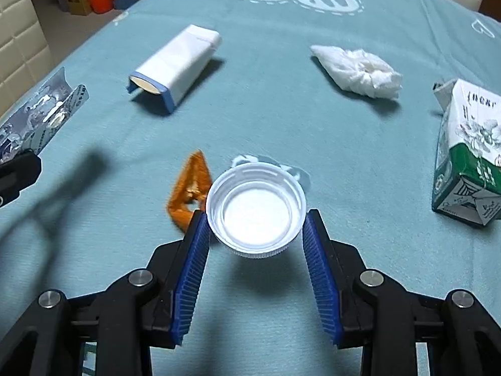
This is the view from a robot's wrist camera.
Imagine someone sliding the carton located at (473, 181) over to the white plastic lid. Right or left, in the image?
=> Left.
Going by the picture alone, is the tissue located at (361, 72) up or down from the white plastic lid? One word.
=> Up.
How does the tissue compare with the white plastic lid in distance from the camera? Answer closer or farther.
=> Farther.
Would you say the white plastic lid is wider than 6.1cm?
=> No.
